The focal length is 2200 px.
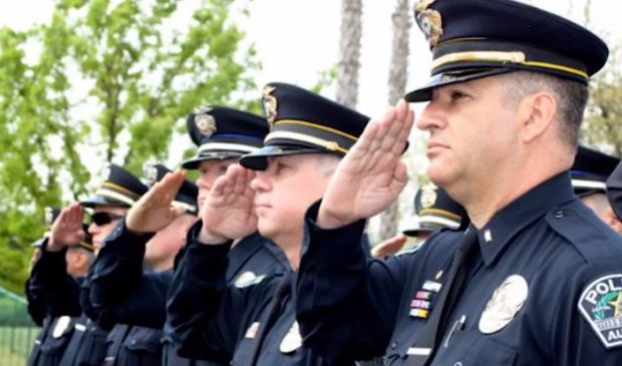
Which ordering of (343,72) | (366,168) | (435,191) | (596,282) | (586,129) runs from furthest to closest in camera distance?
(586,129)
(343,72)
(435,191)
(366,168)
(596,282)

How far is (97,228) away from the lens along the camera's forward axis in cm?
1553

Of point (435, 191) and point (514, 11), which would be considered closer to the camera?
point (514, 11)

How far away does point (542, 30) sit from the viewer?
20.4ft

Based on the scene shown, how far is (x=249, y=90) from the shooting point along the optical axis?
3563cm

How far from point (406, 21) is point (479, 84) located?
61.8 ft

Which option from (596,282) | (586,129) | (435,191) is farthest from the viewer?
(586,129)

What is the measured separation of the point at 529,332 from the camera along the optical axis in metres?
5.60

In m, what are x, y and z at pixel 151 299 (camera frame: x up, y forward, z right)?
(-0.66, 12.40, -0.90)

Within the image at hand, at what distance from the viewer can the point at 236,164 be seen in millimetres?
9711

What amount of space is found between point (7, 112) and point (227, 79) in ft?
13.5

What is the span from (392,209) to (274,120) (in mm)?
15054

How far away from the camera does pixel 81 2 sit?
3519cm

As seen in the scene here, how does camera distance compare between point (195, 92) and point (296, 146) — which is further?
point (195, 92)

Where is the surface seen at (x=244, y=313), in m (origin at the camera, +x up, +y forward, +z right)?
(-0.58, 9.72, -0.29)

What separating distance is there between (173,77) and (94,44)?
134 centimetres

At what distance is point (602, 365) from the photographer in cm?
535

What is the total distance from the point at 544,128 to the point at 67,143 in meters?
29.1

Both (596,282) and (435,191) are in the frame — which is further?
(435,191)

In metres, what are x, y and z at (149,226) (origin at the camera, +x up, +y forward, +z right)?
(-0.23, 11.77, -0.86)

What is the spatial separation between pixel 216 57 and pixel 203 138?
74.6ft

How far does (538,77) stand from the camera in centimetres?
620

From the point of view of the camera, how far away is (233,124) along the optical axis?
12.1 m
